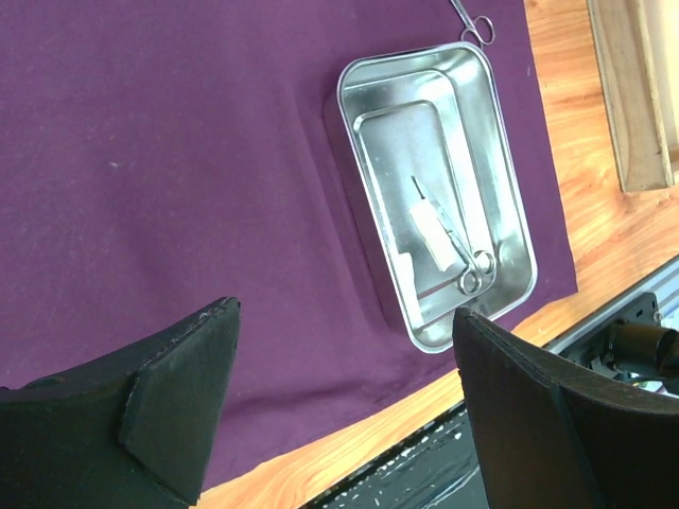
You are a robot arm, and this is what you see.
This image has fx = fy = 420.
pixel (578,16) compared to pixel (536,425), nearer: pixel (536,425)
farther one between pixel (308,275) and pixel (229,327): pixel (308,275)
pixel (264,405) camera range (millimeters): 316
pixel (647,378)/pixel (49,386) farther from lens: pixel (647,378)
